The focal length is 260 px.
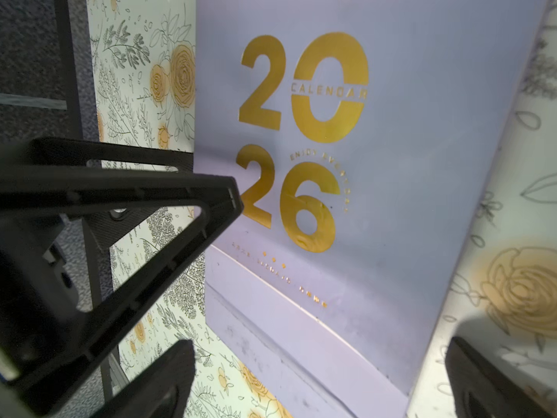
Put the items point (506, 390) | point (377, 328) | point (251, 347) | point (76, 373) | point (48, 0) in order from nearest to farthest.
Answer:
point (506, 390), point (76, 373), point (377, 328), point (251, 347), point (48, 0)

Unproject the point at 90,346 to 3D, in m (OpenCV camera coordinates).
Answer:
(-0.056, 0.039, 0.089)

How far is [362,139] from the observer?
0.323 ft

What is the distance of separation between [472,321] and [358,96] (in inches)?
3.45

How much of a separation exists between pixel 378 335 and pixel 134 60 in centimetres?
27.8

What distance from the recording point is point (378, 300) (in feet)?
0.35

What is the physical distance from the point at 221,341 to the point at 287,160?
155 mm

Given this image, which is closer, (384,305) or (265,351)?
(384,305)

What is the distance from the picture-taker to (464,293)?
0.08m

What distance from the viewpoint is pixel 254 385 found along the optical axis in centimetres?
19.1

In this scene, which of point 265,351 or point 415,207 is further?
point 265,351

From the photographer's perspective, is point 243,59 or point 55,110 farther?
point 55,110

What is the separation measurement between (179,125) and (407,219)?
0.18m

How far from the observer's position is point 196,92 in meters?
0.18

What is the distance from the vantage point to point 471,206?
0.08 meters

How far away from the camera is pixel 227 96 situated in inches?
6.13

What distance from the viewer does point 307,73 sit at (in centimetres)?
11.2

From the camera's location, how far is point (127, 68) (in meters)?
0.26

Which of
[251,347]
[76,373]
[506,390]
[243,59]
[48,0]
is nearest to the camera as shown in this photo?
[506,390]

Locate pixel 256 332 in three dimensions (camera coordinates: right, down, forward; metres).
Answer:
(-0.013, 0.077, 0.178)

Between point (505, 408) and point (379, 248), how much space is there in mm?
57

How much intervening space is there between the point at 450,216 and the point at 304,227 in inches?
2.64

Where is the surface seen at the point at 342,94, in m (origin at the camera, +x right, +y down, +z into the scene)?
(0.027, -0.043, 0.101)
